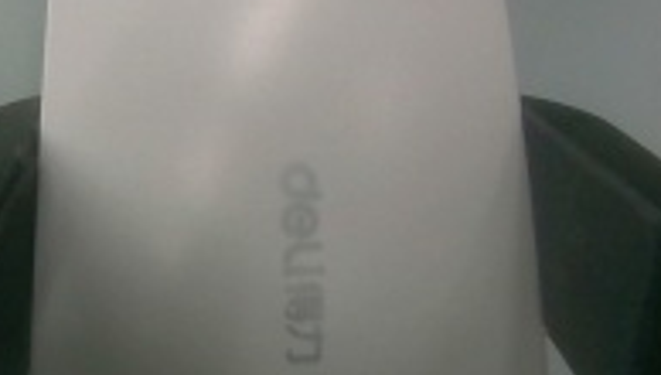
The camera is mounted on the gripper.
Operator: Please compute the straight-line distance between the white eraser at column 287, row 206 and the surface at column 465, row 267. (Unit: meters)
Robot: 0.021 m.
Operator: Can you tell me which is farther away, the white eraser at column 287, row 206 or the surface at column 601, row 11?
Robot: The surface at column 601, row 11.
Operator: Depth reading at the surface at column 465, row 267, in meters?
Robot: 0.087 m.
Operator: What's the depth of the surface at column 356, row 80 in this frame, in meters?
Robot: 0.087 m.
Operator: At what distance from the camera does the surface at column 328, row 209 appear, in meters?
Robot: 0.083 m.
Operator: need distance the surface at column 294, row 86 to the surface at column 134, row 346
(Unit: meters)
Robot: 0.033 m.
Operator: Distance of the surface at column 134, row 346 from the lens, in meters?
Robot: 0.077 m.
